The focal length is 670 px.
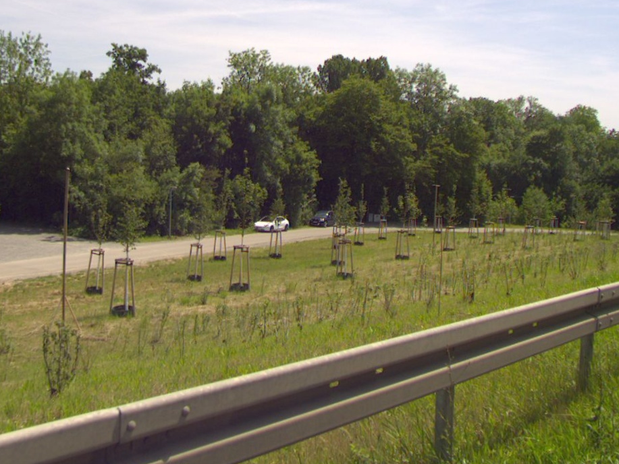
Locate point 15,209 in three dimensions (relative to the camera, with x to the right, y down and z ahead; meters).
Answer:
(-26.32, -1.84, 56.89)

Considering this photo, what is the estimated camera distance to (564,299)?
386 inches

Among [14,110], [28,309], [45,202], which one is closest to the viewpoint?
[28,309]

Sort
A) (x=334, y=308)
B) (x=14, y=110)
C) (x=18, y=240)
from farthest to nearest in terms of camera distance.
1. (x=14, y=110)
2. (x=18, y=240)
3. (x=334, y=308)

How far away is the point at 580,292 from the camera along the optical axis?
34.7 feet

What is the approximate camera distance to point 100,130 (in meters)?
60.0

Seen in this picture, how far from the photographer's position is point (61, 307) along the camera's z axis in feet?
73.0

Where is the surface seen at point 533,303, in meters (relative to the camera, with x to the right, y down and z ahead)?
(2.84, 0.88, 9.45)

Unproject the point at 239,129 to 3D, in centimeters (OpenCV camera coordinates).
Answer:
(-687, -972, 6515)

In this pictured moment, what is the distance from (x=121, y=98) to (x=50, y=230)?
15663 mm

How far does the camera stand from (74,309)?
21.9m

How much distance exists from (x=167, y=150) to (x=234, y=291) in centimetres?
3146

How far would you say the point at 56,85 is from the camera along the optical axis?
51813 millimetres

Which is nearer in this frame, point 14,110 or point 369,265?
point 369,265

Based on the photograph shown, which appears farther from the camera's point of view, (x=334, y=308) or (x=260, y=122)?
(x=260, y=122)

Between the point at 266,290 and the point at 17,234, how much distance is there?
29879mm

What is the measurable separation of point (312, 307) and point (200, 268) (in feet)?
55.4

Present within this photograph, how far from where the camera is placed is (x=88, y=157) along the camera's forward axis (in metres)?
54.5

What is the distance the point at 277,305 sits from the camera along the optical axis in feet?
78.3

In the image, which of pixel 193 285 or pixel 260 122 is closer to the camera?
pixel 193 285

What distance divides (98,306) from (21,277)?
394 inches

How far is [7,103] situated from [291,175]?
28965 mm

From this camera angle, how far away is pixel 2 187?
56227 mm
